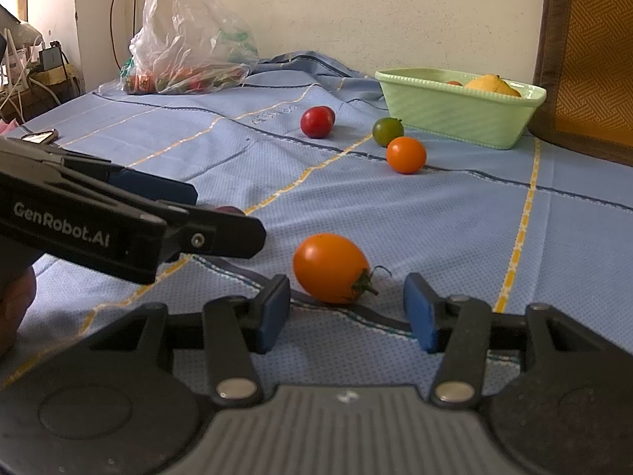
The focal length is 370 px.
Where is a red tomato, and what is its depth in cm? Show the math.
Position in the image: (317, 122)
Endpoints: (300, 122), (333, 122)
Size in the image = 333 - 300 = 33 px
Physical size ≈ 3.0 cm
Depth = focal length · physical size / size in the image = 370 · 3.0 / 33 = 33.6 cm
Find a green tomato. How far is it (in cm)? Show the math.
Position in the image: (383, 128)
Endpoints: (374, 139), (400, 121)
Size in the image = √((400 - 374)² + (139 - 121)²) = 32 px
Physical size ≈ 2.7 cm
Depth = focal length · physical size / size in the image = 370 · 2.7 / 32 = 31.2 cm
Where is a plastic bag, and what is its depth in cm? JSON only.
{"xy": [193, 45], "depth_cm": 52.6}
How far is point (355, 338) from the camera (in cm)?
14.2
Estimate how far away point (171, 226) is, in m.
0.120
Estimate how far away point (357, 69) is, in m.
0.567
